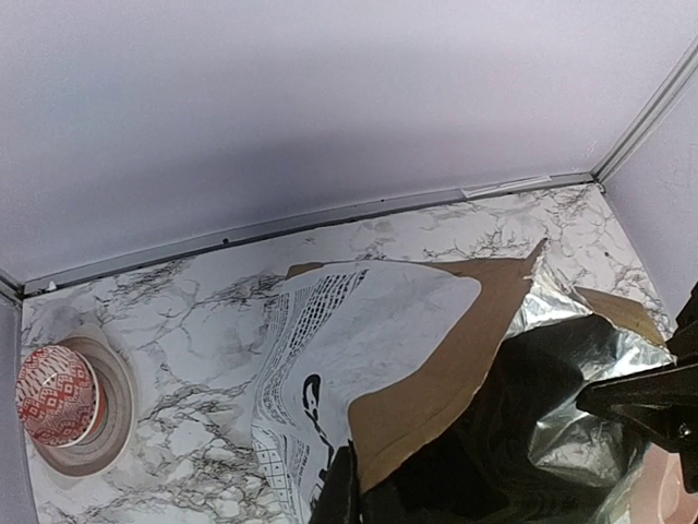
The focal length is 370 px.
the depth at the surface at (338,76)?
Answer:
14.2 in
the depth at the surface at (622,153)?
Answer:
24.6 in
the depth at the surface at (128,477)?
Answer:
13.5 in
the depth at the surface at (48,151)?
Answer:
11.5 in
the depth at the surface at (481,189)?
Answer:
24.3 in
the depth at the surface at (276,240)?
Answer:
20.4 in
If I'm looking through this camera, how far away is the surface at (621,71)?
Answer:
17.2 in
